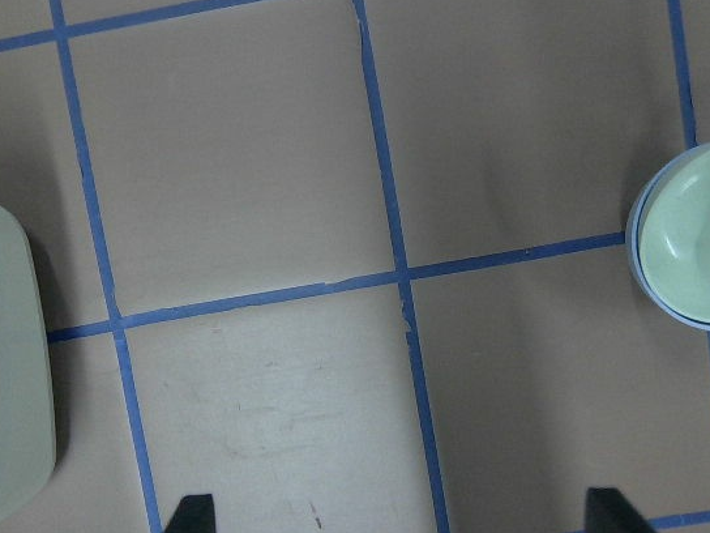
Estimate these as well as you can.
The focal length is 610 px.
Q: How far is point (90, 447) from where the picture was taken, in centimeters?
A: 49.3
Q: Any idea how far point (401, 30) is from point (432, 446), in centimeters?
A: 33.1
Q: What's the depth to point (401, 30), in centimeters?
A: 48.0
Q: What distance separates point (568, 59) from the camera, in centimeters?
A: 47.9
Q: What's the z-distance of point (432, 446) from the camera, in centimeters?
A: 48.9
